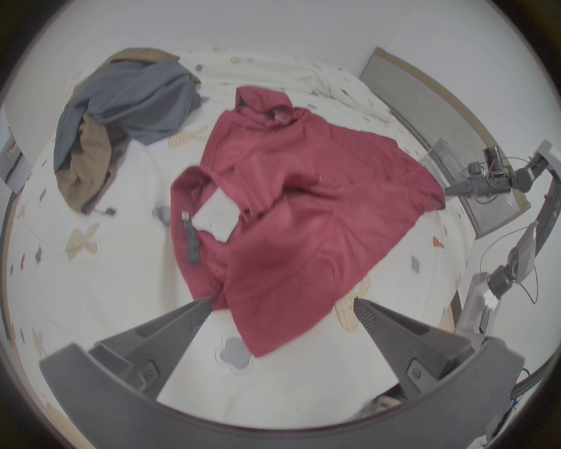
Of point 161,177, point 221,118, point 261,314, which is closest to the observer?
point 261,314

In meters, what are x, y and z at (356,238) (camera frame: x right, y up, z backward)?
(0.113, -0.020, -0.211)

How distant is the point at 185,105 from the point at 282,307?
37.7cm

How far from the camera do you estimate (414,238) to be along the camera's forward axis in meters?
0.26

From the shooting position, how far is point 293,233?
0.16 metres

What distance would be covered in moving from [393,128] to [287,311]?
938mm

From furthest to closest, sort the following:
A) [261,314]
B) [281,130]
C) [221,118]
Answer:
[281,130] > [221,118] > [261,314]

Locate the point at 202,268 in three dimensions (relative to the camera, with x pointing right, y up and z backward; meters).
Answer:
(-0.081, -0.045, -0.143)

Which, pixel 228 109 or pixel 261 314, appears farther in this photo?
pixel 228 109

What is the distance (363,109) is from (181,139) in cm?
70.8

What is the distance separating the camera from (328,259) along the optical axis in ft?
0.55

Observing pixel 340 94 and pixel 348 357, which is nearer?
pixel 348 357

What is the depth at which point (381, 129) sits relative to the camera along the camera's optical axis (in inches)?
19.74

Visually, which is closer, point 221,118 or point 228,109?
point 221,118

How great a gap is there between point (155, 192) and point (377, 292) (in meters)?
0.35

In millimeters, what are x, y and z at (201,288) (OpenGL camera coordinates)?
(-75, -61, -129)

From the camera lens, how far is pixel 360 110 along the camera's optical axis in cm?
51.9

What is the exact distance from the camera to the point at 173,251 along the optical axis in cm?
14.8

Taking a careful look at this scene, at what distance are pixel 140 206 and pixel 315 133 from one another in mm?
352

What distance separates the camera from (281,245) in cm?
14.3

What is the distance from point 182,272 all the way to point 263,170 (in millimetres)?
126

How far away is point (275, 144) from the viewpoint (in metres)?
0.25

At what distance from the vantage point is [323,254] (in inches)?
6.71
